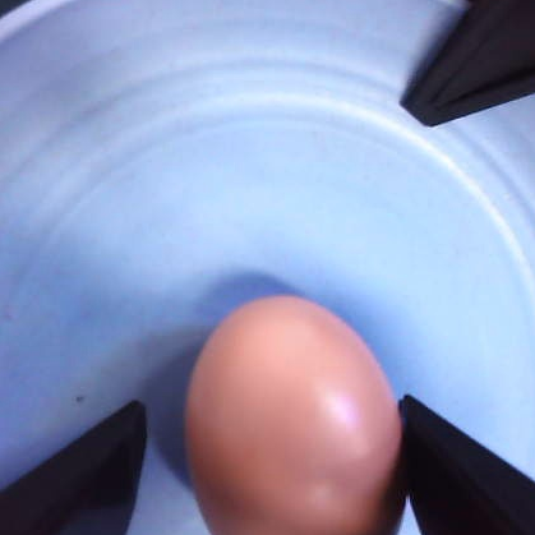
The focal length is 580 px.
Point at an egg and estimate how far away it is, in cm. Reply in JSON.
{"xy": [294, 418], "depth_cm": 10.3}
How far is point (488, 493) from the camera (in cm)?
8.5
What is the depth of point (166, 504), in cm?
12.9
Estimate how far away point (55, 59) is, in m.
0.114
